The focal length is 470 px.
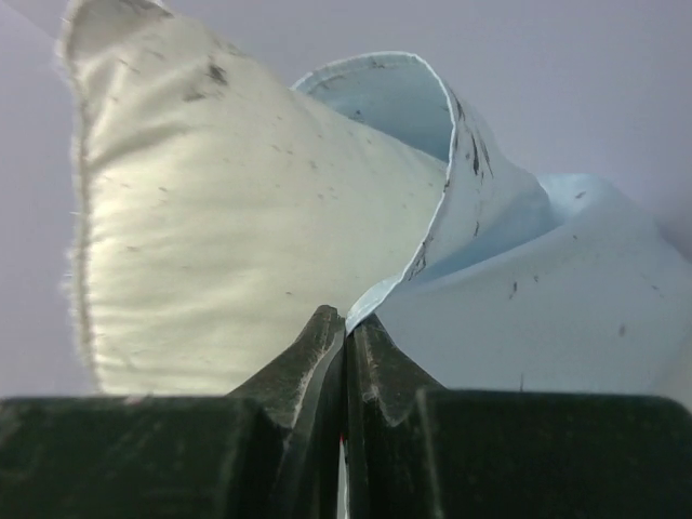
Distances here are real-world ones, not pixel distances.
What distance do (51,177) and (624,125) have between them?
0.752 meters

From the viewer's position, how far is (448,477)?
30 mm

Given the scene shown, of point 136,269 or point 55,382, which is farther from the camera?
point 55,382

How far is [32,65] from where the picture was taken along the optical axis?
0.710m

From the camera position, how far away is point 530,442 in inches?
1.22

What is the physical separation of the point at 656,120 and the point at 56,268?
77.0cm

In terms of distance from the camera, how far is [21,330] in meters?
0.668

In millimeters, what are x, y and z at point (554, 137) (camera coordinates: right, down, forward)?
(209, -122, 465)

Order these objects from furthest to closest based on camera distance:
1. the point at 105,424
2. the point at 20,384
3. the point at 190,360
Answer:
the point at 20,384 → the point at 190,360 → the point at 105,424

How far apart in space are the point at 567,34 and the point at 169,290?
37.3 cm

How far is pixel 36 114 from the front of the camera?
27.73 inches

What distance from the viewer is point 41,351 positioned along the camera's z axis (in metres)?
0.676

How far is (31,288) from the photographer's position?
67.8 centimetres

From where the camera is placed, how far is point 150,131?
0.663 ft

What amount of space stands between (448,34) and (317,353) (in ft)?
1.360

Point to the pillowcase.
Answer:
(569, 304)

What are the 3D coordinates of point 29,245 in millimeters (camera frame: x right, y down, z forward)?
(-459, -20, 682)

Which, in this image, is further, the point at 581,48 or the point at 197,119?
the point at 581,48
